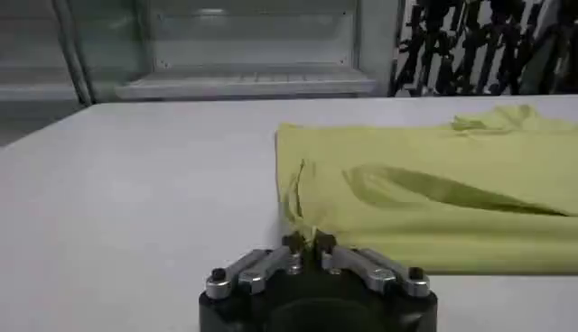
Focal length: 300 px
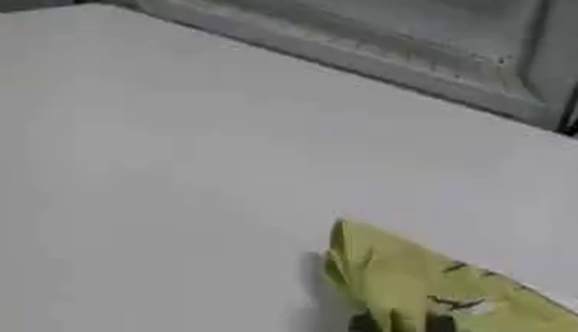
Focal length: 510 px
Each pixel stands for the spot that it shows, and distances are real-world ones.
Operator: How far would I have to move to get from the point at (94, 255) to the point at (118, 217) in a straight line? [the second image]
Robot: ~0.03 m
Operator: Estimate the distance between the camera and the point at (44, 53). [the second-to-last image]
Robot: ~1.26 m
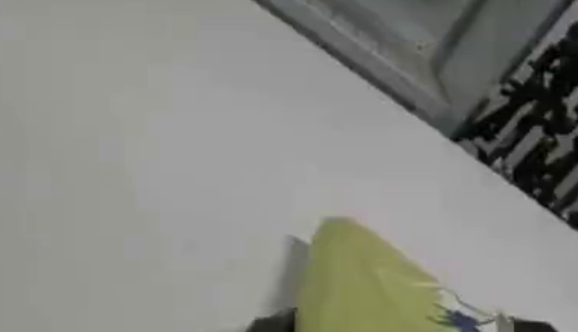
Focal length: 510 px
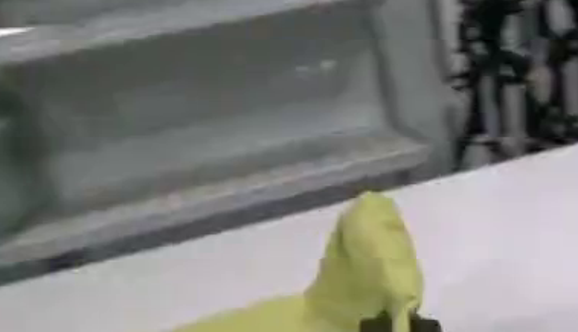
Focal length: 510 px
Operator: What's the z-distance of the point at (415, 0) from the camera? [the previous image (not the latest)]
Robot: ~1.33 m
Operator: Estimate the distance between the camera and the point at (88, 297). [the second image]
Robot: ~0.22 m
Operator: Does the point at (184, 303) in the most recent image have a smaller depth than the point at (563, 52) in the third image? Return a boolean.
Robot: true
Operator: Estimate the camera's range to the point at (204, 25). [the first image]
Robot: ~1.25 m
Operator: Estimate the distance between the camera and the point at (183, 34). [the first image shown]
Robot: ~1.26 m
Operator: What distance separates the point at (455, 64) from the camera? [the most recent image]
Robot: ~1.36 m
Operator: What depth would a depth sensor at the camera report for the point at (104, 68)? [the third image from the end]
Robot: ~0.47 m
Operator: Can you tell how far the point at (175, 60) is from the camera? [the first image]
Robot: ~1.30 m
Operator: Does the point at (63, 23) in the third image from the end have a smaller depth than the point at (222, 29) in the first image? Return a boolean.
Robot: true
